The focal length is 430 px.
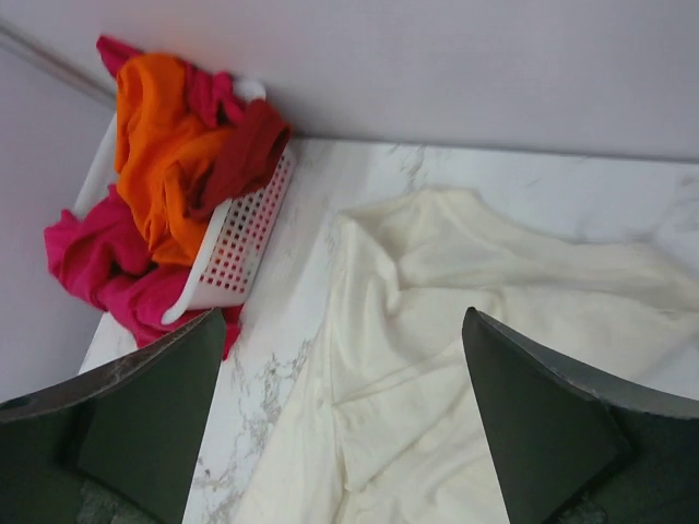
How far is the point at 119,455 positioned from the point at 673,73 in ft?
0.962

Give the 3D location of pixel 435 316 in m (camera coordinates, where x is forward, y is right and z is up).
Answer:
(0.361, 0.074, -0.045)

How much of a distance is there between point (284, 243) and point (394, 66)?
0.241 m

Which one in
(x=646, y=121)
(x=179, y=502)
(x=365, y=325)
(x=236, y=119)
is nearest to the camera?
(x=179, y=502)

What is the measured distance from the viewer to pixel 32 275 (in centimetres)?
64.7

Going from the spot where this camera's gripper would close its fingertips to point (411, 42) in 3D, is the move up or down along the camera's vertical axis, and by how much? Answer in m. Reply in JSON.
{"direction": "up", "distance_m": 0.167}

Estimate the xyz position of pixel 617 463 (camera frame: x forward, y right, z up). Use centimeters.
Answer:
(6.5, 4.2, -3.1)

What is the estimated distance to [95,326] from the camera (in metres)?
0.729

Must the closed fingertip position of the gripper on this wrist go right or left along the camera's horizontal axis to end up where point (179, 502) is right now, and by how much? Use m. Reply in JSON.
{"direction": "left", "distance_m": 0.042}

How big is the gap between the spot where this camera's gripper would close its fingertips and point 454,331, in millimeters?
221

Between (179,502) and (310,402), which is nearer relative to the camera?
(179,502)

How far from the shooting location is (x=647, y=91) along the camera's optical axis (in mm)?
242

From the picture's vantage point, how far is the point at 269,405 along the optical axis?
436 millimetres

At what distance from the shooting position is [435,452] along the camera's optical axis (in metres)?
0.328

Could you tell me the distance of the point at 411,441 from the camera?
1.105 ft

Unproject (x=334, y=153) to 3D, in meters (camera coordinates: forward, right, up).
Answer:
(0.488, -0.015, 0.125)

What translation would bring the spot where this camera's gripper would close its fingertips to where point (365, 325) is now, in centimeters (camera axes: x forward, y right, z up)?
(24.6, 1.8, -3.7)

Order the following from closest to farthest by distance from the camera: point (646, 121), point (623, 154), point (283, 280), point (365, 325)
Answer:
1. point (646, 121)
2. point (623, 154)
3. point (365, 325)
4. point (283, 280)

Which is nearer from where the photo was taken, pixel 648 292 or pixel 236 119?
pixel 648 292

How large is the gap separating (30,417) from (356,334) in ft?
1.120

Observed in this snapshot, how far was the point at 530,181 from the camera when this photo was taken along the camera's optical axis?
1.139 ft

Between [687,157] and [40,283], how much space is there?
0.806m

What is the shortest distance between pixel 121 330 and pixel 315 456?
0.415 meters

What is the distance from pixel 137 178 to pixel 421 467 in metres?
0.396

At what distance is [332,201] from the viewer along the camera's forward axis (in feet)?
1.534

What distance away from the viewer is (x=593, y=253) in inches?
12.00
